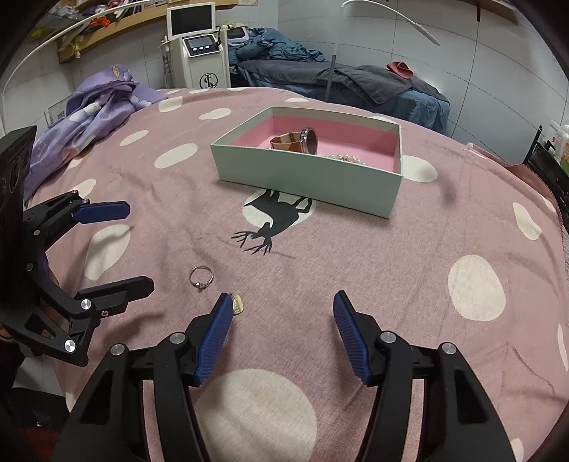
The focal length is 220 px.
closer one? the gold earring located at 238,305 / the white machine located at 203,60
gold earring

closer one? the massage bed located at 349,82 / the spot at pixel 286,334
spot at pixel 286,334

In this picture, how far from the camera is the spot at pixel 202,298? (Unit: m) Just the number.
0.142

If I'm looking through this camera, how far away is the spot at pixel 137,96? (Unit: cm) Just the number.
44.4

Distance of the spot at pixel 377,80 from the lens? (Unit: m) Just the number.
0.614

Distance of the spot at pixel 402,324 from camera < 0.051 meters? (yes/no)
no

